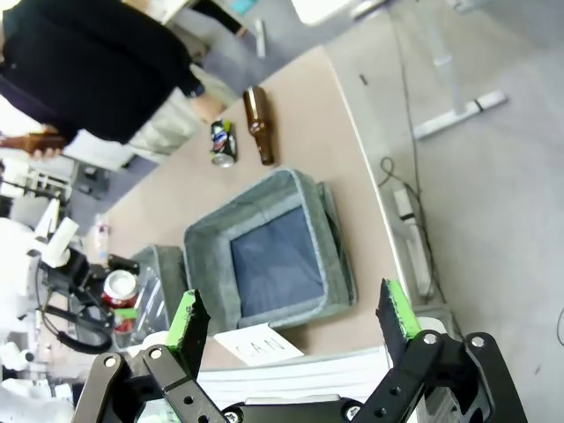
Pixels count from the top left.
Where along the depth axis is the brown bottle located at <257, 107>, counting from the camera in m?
0.645
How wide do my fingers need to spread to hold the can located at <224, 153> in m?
0.050
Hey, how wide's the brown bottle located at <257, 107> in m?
0.049
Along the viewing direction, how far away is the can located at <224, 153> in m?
0.686
